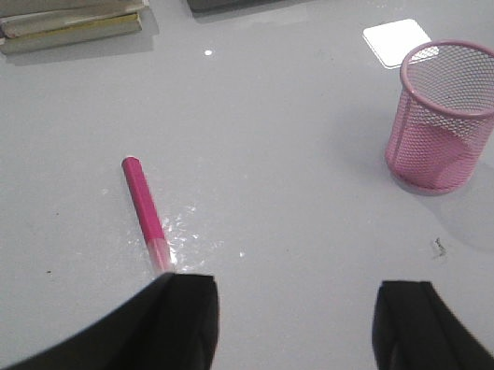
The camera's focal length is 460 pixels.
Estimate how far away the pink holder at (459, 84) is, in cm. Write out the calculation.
True size ≈ 12.5 cm
Edge pixels: (439, 192), (466, 42)
Size in the image = √((466 - 439)² + (192 - 42)²) = 152 px
Distance from the camera = focal length · true size / size in the image = 460 · 12.5 / 152 = 37.8 cm
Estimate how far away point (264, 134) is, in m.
0.446
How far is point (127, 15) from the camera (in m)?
0.531
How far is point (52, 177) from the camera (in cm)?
41.3
